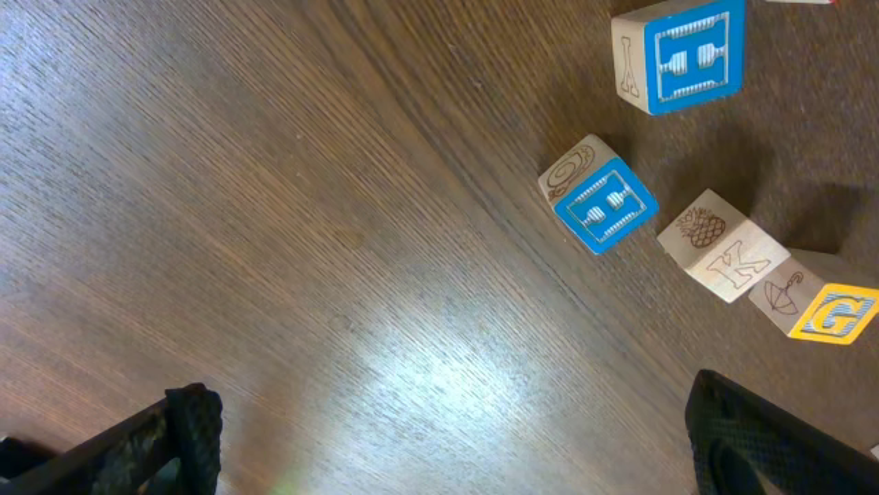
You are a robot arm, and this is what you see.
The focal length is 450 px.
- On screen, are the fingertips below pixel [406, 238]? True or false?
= true
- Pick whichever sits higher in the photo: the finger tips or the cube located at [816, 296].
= the cube located at [816, 296]
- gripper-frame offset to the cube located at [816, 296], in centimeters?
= right: 15.9, down: 2.8, forward: 8.8
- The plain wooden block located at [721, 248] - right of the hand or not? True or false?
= true
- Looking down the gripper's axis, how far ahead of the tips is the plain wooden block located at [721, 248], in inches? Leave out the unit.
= 3.4
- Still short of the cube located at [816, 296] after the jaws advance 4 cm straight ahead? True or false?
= true
